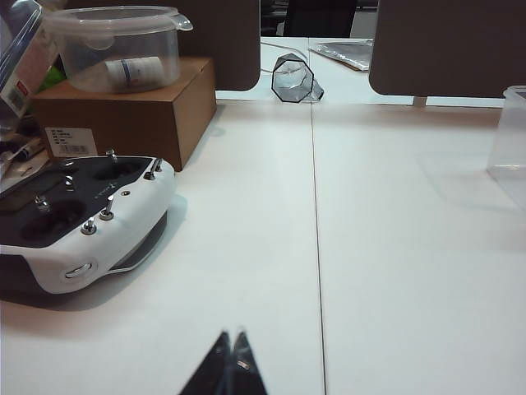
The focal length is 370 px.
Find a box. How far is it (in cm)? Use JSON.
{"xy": [161, 123], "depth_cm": 43.8}
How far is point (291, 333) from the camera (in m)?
0.27
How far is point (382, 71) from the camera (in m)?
0.64
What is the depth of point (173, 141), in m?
0.45
